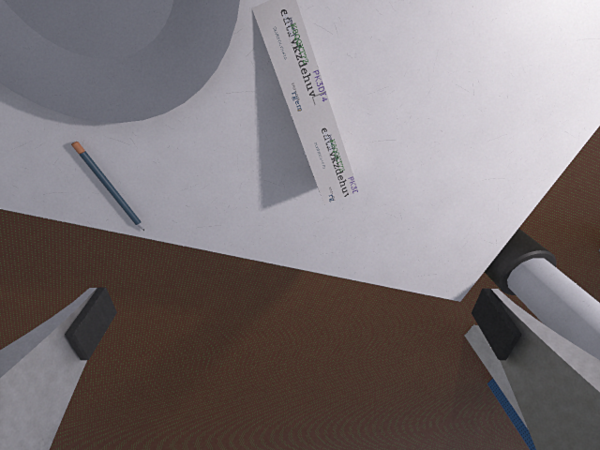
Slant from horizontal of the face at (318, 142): 14 deg
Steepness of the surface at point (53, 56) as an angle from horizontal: 17 deg
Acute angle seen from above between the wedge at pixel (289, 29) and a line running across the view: 70 deg
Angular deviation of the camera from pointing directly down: 32 deg
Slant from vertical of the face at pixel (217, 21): 79 deg
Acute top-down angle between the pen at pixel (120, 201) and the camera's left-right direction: 69 deg
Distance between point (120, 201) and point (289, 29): 26 cm
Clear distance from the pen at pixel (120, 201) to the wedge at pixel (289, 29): 21 cm
